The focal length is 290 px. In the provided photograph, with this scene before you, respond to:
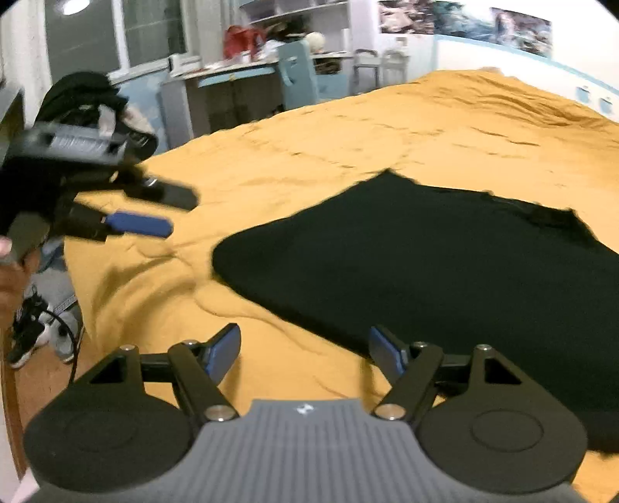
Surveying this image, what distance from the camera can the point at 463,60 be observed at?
4.422ft

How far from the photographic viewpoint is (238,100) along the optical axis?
2.496m

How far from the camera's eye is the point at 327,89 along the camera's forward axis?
179.4cm

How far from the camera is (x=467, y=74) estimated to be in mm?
1173

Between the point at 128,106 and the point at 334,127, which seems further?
the point at 128,106

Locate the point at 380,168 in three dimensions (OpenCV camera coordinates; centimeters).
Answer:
(12.9, -15.9, 47.0)

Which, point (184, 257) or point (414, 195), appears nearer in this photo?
point (184, 257)

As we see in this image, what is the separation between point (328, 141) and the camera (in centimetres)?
57.5

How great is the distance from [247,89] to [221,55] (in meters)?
0.462

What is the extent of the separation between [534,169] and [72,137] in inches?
30.86

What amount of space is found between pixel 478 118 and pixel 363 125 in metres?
0.628

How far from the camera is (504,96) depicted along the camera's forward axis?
102.1 centimetres

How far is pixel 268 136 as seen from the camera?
2.002ft

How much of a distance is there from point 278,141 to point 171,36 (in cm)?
259.6

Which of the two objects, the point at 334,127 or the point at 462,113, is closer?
the point at 334,127

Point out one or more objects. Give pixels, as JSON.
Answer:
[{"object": "black fabric garment", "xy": [444, 279]}]

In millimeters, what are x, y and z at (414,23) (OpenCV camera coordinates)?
(769, -1675, 1419)

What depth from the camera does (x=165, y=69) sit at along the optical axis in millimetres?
1871
